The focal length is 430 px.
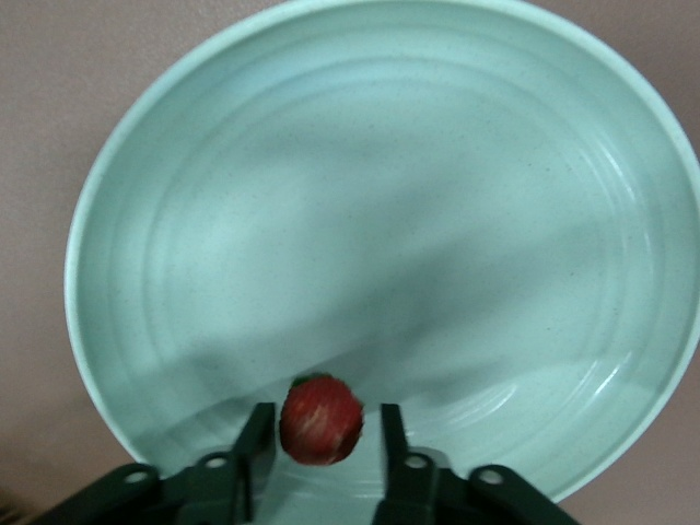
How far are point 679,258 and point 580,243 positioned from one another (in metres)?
0.029

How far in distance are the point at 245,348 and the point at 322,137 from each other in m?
0.078

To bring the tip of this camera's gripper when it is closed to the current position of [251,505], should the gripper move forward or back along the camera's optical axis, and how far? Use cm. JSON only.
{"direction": "back", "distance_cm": 4.0}

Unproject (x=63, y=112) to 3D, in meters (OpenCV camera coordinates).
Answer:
(-0.085, -0.046, 0.124)

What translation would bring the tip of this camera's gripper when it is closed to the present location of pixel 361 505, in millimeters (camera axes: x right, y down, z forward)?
(14, 36, 8)

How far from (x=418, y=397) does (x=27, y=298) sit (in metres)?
0.145

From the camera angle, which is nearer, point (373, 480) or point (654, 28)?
point (654, 28)

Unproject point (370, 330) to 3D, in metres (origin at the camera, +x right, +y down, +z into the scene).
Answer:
(0.006, 0.023, 0.152)

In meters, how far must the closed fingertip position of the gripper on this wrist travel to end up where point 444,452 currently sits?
0.049

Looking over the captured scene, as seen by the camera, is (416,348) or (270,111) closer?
(270,111)

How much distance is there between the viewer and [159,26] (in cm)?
11.6

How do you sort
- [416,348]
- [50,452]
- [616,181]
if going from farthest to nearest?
[50,452]
[416,348]
[616,181]

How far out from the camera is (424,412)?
16.5 cm

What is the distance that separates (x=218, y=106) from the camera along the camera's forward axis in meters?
0.117

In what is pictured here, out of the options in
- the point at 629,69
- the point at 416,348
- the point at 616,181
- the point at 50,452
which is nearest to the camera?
the point at 629,69

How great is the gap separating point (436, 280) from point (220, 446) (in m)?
0.101

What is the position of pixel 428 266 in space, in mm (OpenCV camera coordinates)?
(25, 0, 143)

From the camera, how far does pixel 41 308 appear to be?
0.488 feet

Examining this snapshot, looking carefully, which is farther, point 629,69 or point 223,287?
point 223,287

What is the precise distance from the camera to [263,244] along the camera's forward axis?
138 mm

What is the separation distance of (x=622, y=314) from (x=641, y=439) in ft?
0.263

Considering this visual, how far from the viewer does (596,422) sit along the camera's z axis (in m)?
0.158

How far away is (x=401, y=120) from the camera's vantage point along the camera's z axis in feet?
0.409

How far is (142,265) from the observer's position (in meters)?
0.130

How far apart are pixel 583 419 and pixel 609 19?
13.5 centimetres

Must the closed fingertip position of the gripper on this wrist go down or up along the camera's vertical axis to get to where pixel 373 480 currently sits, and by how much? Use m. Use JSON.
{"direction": "down", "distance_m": 0.025}

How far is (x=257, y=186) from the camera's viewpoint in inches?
5.13
